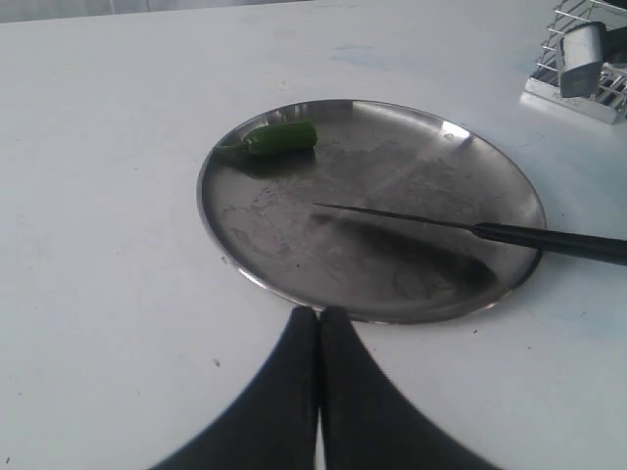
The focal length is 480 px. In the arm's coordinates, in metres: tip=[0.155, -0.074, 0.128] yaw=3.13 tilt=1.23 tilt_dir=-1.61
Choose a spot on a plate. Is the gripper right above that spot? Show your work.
Plate: pixel (392, 147)
Where the gripper would land: below the picture
Error right in the picture ≈ 0.082 m
Error up in the picture ≈ 0.296 m
Picture right, in the arm's axes = (cos(yaw), sin(yaw)) = (cos(3.13), sin(3.13)) = (-1.000, 0.012)
Picture up, in the arm's axes = (-sin(yaw), cos(yaw)) = (-0.012, -1.000)
Move = error right × picture right + error up × picture up = 0.082 × (-1.000, 0.012) + 0.296 × (-0.012, -1.000) = (-0.086, -0.295) m
New position = tip + move = (0.155, -0.074) + (-0.086, -0.295) = (0.069, -0.369) m
Distance to move = √((-0.086)² + (-0.295)²) = 0.307 m
Lined up (within 0.02 m)? 0.307 ≥ 0.02, so no
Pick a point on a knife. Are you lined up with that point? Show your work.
Knife: pixel (470, 227)
Where the gripper would land: below the picture
Error right in the picture ≈ 0.120 m
Error up in the picture ≈ 0.181 m
Picture right, in the arm's axes = (cos(yaw), sin(yaw)) = (cos(3.13), sin(3.13)) = (-1.000, 0.012)
Picture up, in the arm's axes = (-sin(yaw), cos(yaw)) = (-0.012, -1.000)
Move = error right × picture right + error up × picture up = 0.120 × (-1.000, 0.012) + 0.181 × (-0.012, -1.000) = (-0.122, -0.180) m
New position = tip + move = (0.155, -0.074) + (-0.122, -0.180) = (0.033, -0.254) m
Distance to move = √((-0.122)² + (-0.180)²) = 0.217 m
Lined up (within 0.02 m)? 0.217 ≥ 0.02, so no
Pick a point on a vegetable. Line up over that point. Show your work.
Vegetable: pixel (279, 139)
Where the gripper would land: below the picture
Error right in the picture ≈ -0.019 m
Error up in the picture ≈ 0.273 m
Picture right, in the arm's axes = (cos(yaw), sin(yaw)) = (cos(3.13), sin(3.13)) = (-1.000, 0.012)
Picture up, in the arm's axes = (-sin(yaw), cos(yaw)) = (-0.012, -1.000)
Move = error right × picture right + error up × picture up = -0.019 × (-1.000, 0.012) + 0.273 × (-0.012, -1.000) = (0.016, -0.273) m
New position = tip + move = (0.155, -0.074) + (0.016, -0.273) = (0.171, -0.347) m
Distance to move = √(0.016² + (-0.273)²) = 0.273 m
Already lined up (within 0.02 m)? 0.273 ≥ 0.02, so no
